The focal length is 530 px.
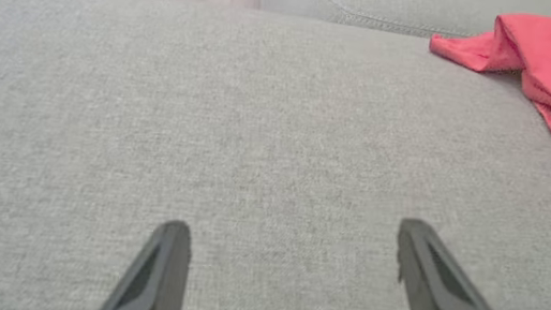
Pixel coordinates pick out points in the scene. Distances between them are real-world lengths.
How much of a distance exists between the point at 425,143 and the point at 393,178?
41 mm

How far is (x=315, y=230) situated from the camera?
20.4 cm

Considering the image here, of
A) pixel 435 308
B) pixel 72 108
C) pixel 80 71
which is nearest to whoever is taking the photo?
pixel 435 308

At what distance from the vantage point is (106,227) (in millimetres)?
189

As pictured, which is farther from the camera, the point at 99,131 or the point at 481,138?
the point at 481,138

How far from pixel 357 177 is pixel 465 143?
3.03 inches

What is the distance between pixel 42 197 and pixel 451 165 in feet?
0.601

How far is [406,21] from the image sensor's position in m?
0.629

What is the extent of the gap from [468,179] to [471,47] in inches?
6.87

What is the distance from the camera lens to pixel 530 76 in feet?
1.109

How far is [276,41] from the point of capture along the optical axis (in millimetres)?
361

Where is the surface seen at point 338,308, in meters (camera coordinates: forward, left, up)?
(0.177, -0.022, -0.053)

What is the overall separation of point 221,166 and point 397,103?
0.125 metres

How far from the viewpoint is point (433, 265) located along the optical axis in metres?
0.093

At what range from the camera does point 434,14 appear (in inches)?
25.16

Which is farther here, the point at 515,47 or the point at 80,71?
the point at 515,47

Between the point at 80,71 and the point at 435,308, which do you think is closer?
the point at 435,308

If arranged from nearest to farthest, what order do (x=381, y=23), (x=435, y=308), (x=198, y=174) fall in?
(x=435, y=308)
(x=198, y=174)
(x=381, y=23)

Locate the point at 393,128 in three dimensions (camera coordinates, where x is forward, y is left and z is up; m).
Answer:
(0.277, -0.062, 0.014)

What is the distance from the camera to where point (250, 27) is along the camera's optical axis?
37.7 centimetres

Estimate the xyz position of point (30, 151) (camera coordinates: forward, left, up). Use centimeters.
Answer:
(21.6, 9.9, 0.1)

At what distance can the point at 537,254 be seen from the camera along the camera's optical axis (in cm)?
21.3

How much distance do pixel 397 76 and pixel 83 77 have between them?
187 millimetres
